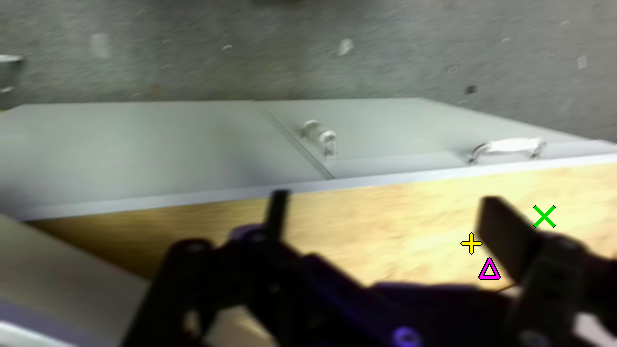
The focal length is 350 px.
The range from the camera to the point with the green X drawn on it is 592 millimetres.
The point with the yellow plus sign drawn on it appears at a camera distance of 561 millimetres.
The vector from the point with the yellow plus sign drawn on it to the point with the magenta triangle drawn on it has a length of 76 millimetres.
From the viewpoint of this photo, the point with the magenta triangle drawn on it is 597 millimetres away.
